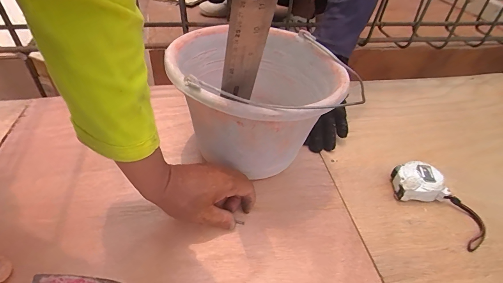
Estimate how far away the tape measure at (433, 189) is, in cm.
45.9
